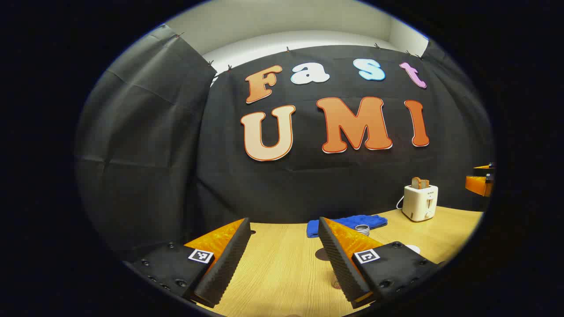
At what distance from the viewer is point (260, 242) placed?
0.458 m

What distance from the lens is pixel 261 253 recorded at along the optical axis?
1.234 feet

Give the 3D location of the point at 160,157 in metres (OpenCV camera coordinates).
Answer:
(-0.617, -0.018, 0.519)

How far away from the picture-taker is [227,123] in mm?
793

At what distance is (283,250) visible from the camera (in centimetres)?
39.7

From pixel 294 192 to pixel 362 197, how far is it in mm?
334

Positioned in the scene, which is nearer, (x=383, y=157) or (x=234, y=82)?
(x=383, y=157)

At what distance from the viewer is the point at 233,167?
73.3 cm

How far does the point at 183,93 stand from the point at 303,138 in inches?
32.96

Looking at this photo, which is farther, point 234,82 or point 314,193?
point 234,82

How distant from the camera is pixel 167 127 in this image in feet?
1.843

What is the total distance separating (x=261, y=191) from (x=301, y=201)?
0.203m

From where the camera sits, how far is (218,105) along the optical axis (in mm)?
840

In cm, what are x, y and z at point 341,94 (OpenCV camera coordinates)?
(31.1, -39.0, 61.0)

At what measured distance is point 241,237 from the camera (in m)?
0.109

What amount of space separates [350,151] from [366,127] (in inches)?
6.22
